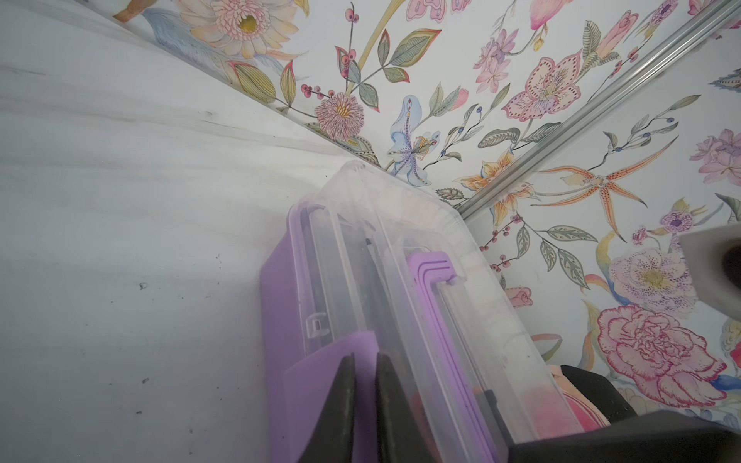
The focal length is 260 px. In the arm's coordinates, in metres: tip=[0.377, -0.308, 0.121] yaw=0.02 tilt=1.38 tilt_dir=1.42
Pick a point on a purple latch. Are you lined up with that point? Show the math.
Purple latch: pixel (317, 369)
Going straight down, the gripper lands at: (240, 440)
Offset right in the picture: about -0.003 m
Offset up in the picture: about 0.011 m
Picture right, in the arm's axes = (cos(yaw), sin(yaw)) = (cos(0.02), sin(0.02)) = (1.000, 0.020)
Picture up, in the arm's axes = (-sin(yaw), cos(yaw)) = (-0.020, 1.000)
Move = offset right * picture right + offset up * picture up = -0.003 * (1.000, 0.020) + 0.011 * (-0.020, 1.000) = (-0.003, 0.011) m
New position = tip + move = (0.377, -0.308) + (-0.003, 0.011) = (0.374, -0.297) m
Length of the move = sqrt((-0.003)^2 + 0.011^2) = 0.011 m
Lined up (within 0.02 m)? 0.011 < 0.02, so yes
